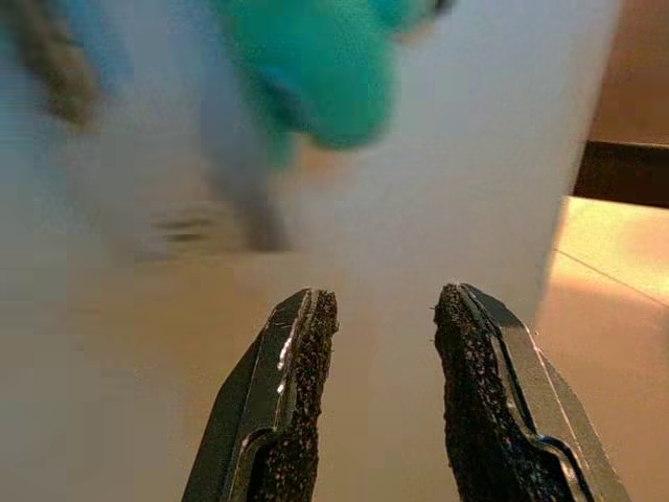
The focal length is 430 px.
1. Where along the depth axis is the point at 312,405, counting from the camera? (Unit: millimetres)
The point at 312,405 lies at roughly 85 millimetres from the camera.
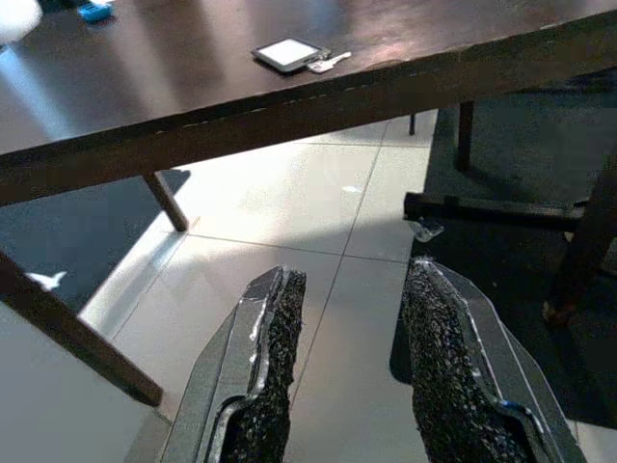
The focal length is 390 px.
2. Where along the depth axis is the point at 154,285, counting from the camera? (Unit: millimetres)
The point at 154,285 lies at roughly 1190 millimetres from the camera.
